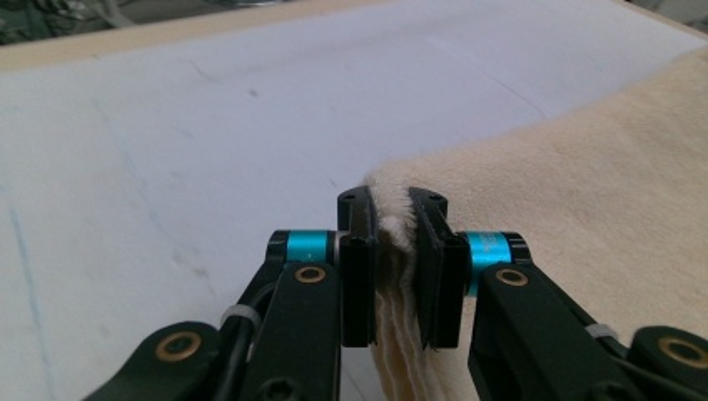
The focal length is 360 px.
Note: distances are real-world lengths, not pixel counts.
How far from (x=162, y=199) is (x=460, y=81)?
0.241m

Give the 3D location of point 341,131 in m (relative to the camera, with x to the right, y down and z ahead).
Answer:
(-0.009, -0.046, 0.241)

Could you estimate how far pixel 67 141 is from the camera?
20.9cm

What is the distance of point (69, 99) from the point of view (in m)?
0.233

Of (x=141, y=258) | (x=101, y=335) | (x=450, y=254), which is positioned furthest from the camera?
(x=141, y=258)

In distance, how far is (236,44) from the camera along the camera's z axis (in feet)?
0.987

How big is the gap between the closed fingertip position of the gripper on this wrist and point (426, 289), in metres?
0.033

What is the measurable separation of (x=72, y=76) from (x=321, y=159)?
18.8 cm

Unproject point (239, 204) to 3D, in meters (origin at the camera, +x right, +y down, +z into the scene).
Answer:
(-0.061, 0.002, 0.192)

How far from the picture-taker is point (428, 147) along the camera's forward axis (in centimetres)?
24.0

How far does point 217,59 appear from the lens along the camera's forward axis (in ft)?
0.928

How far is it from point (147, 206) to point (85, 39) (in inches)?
8.12

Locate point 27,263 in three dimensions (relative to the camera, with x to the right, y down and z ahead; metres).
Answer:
(-0.144, 0.028, 0.158)

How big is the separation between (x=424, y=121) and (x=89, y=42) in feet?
0.897

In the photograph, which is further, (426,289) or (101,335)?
(101,335)

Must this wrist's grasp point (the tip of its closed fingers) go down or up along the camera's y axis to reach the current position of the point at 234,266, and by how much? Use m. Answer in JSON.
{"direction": "down", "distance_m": 0.023}

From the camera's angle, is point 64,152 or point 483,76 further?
point 483,76

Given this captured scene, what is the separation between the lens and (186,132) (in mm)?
224

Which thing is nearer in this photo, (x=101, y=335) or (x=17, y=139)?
(x=101, y=335)

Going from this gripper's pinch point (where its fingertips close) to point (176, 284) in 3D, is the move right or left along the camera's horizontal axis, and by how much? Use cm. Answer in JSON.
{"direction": "left", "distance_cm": 8.8}

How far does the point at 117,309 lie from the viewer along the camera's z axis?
0.149 m

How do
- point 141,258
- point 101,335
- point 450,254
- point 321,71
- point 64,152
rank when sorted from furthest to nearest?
1. point 321,71
2. point 64,152
3. point 141,258
4. point 101,335
5. point 450,254

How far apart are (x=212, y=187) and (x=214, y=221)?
0.076 feet

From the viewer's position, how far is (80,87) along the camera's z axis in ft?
0.794

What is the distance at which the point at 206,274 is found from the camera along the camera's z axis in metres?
0.164

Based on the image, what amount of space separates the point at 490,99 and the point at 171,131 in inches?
9.19

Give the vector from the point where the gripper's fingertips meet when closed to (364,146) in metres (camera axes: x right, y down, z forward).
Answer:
(-0.003, -0.042, 0.120)
